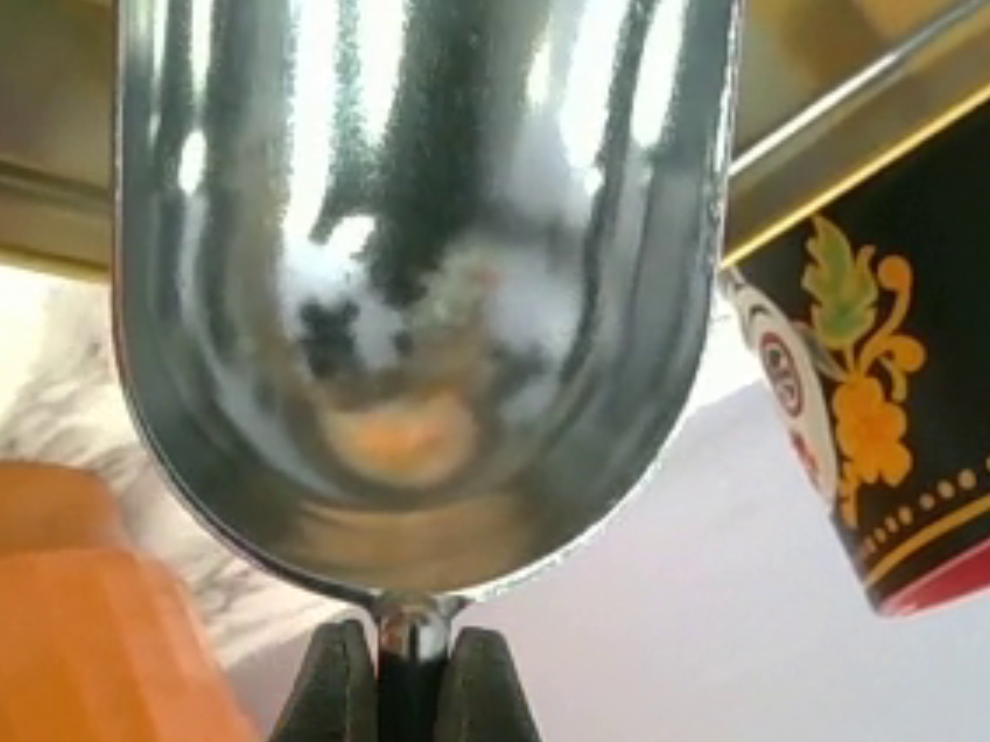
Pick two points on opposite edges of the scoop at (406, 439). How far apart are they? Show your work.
True span ≈ 4.6 cm
Edges: (146, 435), (663, 444)
Span in the image = √((663 − 146)² + (444 − 435)²) = 517 px
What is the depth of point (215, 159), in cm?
11.2
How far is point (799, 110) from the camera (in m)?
0.204
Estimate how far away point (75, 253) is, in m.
0.152
